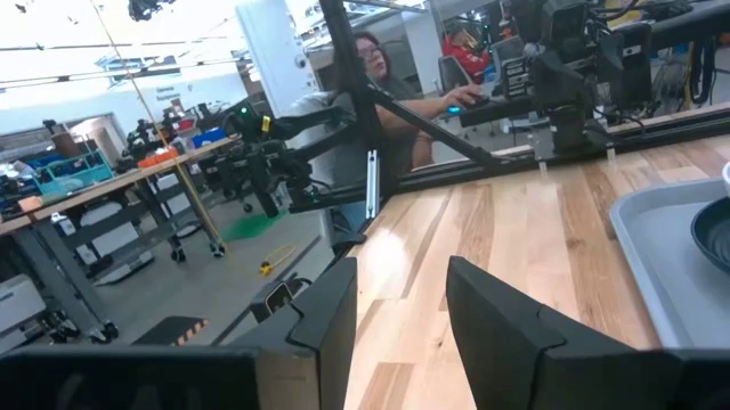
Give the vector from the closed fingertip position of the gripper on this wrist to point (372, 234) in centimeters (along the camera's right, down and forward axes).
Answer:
(-0.1, 2.9, 54.3)

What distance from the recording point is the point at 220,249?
3262mm

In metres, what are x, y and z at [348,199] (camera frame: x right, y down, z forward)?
(-0.042, -0.016, 0.852)

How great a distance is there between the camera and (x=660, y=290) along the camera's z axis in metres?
0.313

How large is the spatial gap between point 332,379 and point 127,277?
4.122 meters

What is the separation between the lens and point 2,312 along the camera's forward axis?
2.253 metres

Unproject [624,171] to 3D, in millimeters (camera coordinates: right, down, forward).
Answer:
(395, -54, 564)

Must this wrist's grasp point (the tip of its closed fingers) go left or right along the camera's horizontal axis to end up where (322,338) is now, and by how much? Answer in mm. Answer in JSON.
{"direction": "left", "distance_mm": 18}

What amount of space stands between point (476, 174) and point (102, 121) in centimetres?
448.4

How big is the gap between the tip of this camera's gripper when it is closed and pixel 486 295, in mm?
33

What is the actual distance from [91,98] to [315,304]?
499.7 centimetres

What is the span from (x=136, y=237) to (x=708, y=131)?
3818 millimetres

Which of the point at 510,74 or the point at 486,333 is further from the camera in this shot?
the point at 510,74

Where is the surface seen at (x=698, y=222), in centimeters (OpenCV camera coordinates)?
(30.7, 1.5, 34.0)

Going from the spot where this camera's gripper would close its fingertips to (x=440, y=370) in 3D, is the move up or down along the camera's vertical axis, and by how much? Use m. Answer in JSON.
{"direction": "down", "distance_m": 0.124}

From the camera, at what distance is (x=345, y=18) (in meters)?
0.701

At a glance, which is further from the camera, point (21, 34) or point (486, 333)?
point (21, 34)

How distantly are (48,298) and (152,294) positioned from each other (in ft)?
2.014

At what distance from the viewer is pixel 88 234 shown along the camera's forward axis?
2694 millimetres

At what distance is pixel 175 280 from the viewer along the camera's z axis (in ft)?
9.653

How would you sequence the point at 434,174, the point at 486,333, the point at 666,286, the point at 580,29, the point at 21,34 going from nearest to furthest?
the point at 486,333 → the point at 666,286 → the point at 580,29 → the point at 434,174 → the point at 21,34

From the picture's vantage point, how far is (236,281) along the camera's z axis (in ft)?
8.280

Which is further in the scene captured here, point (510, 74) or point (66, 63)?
point (66, 63)

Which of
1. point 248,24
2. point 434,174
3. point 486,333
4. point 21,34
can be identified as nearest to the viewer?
point 486,333

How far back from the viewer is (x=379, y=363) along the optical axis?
1.158ft

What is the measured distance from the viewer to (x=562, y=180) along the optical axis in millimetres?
605

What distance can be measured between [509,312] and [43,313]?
3.281m
